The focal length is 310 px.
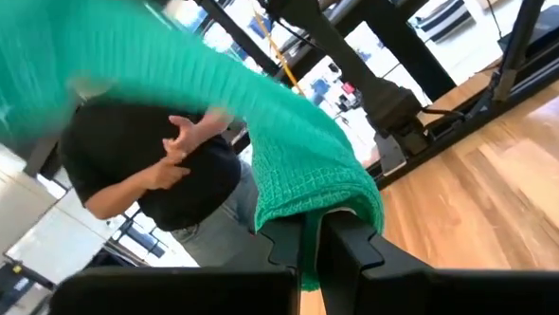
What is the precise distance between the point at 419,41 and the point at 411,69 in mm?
82

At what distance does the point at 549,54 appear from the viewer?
0.51 m

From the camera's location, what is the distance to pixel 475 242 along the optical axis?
0.40m

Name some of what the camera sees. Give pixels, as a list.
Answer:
- bandage (282, 109)

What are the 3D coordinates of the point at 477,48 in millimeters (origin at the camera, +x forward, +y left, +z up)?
(2157, -1388, 763)

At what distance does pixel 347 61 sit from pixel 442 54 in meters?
2.42

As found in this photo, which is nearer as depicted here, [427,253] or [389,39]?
[427,253]

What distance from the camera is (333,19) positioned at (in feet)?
2.85

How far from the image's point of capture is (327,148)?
101 mm

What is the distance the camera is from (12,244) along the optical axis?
334.0 cm

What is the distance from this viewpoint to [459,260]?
395mm

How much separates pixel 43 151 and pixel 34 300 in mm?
1856

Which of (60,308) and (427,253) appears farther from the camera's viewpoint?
(427,253)

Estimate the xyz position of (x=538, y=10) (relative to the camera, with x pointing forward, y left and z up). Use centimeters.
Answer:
(44.7, -37.6, 21.2)

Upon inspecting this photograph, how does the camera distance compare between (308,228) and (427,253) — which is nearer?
(308,228)

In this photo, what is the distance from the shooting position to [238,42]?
1004 millimetres

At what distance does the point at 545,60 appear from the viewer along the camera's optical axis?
1.676 feet

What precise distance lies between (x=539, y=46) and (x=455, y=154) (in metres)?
0.23
